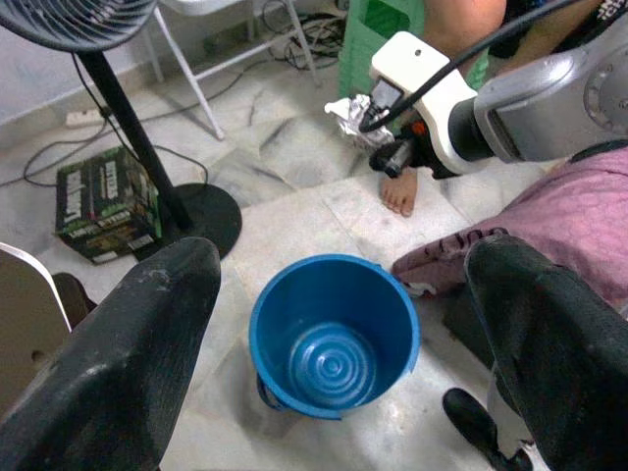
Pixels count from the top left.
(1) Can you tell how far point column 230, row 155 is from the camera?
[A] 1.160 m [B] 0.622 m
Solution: A
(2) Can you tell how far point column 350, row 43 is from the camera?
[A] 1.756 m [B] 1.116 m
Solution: B
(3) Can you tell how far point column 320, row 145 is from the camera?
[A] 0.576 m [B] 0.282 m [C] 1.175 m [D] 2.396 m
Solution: C
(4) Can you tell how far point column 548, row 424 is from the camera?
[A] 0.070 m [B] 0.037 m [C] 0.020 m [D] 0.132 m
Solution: A
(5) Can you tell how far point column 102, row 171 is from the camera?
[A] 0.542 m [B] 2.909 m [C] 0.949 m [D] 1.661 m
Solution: C
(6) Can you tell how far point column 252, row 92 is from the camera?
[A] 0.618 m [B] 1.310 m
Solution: B
